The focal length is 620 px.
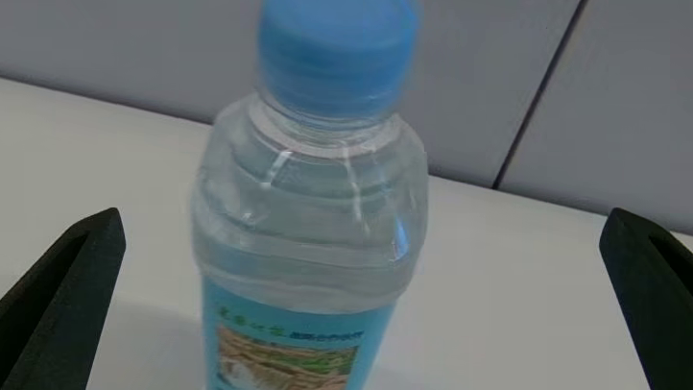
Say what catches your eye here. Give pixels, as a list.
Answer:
- soda water [307, 290]

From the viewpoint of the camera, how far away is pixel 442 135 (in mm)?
348

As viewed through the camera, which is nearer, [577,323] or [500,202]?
[577,323]

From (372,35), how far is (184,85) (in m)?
0.250

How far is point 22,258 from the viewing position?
0.281m

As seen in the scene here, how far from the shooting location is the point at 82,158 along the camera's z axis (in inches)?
13.20

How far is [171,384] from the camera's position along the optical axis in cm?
24.7

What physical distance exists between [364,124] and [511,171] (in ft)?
0.784

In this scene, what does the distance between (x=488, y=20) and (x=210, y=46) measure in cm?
14.2

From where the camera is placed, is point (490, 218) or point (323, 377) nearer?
point (323, 377)

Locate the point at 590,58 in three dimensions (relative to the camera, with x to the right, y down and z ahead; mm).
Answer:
(113, -63, 304)

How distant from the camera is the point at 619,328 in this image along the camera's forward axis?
11.98 inches

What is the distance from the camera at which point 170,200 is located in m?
0.321

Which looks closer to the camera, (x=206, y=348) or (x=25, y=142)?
(x=206, y=348)

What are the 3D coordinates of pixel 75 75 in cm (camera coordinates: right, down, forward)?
(-16.0, -7.0, 36.2)

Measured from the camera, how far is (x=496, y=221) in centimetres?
34.6

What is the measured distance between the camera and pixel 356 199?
14.2 cm

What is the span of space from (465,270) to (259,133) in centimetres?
20.1
